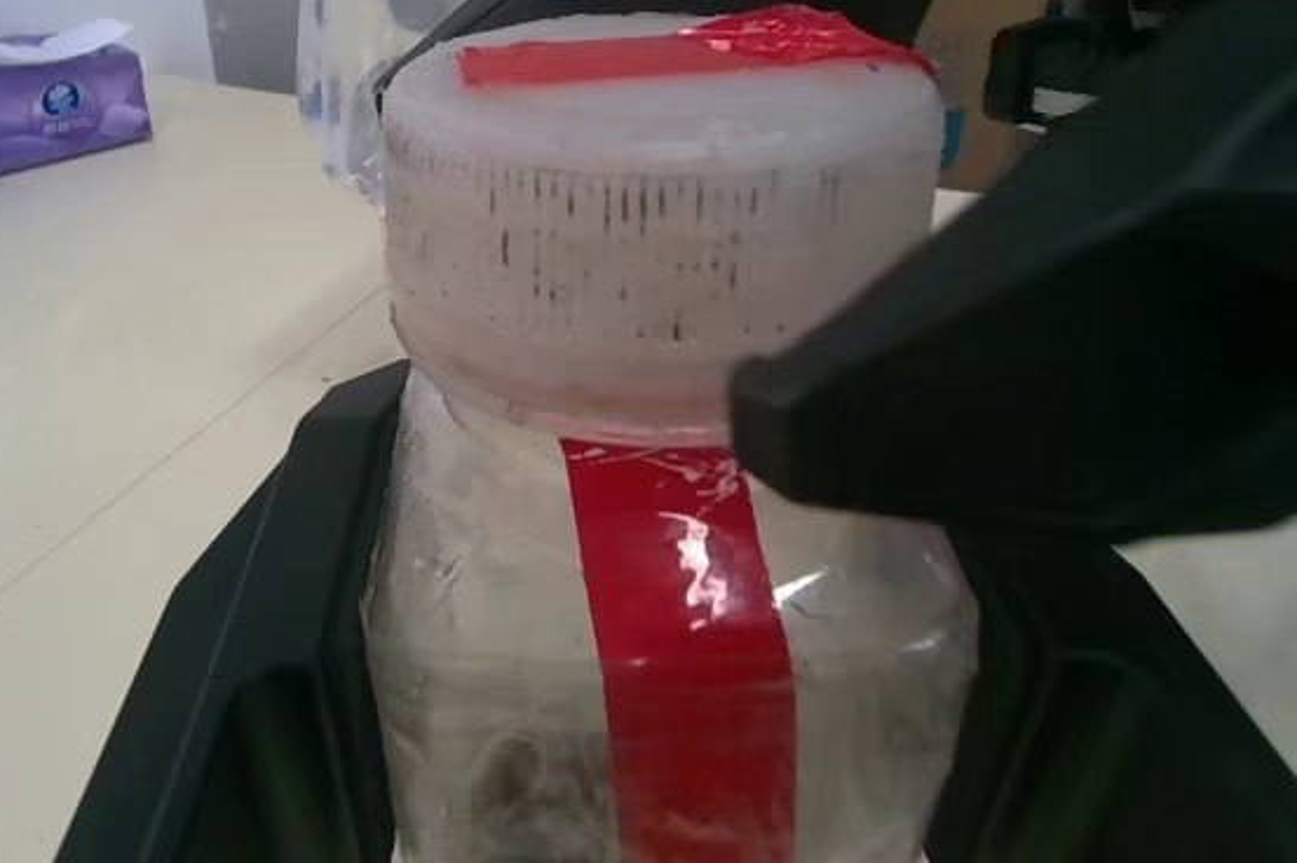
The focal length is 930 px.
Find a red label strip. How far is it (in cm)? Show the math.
Position in the image: (683, 641)
Opposite edges: (601, 662), (784, 634)
Size in the image = √((784 - 601)² + (662 - 634)²) = 185 px
Actual size ≈ 1.2 cm
Distance from the camera = focal length × actual size / size in the image = 930 × 1.2 / 185 = 6.0 cm
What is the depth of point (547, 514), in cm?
6.2
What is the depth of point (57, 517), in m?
0.302
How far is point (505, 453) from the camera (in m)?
0.065
